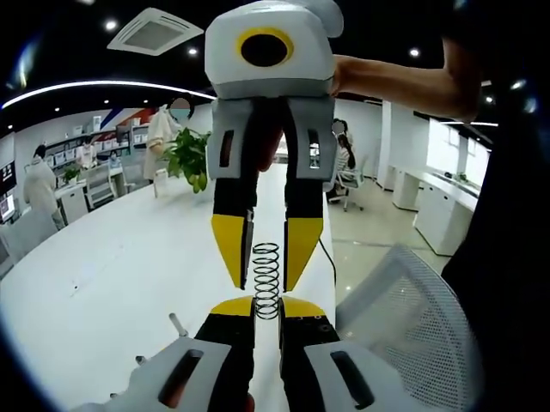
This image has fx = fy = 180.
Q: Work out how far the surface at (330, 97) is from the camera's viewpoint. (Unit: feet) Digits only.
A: 0.3
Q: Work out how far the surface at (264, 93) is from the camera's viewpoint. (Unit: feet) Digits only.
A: 0.3
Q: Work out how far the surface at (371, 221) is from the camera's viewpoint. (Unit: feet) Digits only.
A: 8.2
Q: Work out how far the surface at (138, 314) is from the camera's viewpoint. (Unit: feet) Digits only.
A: 0.8
